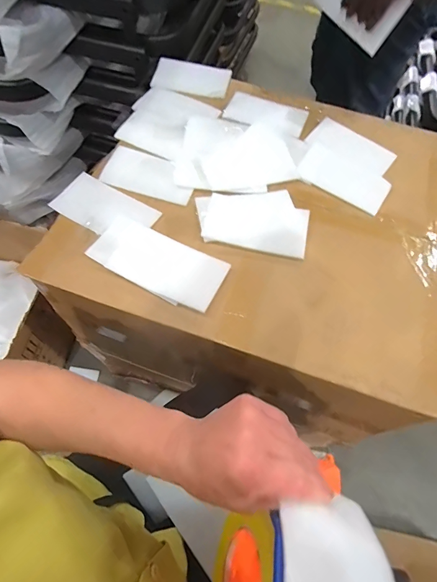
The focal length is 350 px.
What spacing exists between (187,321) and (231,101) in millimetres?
458

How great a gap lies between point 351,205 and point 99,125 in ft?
2.312

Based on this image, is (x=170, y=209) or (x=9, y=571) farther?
(x=170, y=209)

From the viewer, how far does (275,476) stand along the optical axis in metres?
0.216

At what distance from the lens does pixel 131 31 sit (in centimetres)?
64.7

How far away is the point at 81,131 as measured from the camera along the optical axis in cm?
87.6

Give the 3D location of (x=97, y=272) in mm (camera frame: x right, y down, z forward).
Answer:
(-158, -25, 453)

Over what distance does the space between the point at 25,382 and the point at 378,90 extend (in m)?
0.862

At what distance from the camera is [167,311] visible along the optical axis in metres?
0.435

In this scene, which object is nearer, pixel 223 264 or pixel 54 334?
pixel 223 264

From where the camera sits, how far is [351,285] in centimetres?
45.9

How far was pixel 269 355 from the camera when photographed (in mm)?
413

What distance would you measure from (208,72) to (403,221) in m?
0.464

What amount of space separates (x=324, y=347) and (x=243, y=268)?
0.145 metres

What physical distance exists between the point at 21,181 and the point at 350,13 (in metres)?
0.725

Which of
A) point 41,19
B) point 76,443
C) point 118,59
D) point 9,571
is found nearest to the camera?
point 9,571

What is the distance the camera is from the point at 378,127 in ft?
2.135

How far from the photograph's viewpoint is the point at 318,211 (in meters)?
0.522

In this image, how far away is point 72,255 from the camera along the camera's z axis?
46.1 cm

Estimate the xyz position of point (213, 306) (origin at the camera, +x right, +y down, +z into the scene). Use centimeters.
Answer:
(-0.7, 1.9, 43.4)

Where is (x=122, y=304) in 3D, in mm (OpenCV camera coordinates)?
(-122, 18, 439)

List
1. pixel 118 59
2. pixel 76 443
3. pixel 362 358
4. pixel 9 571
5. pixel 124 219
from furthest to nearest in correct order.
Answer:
pixel 118 59 > pixel 124 219 > pixel 362 358 > pixel 76 443 > pixel 9 571

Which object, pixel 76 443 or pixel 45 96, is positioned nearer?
pixel 76 443
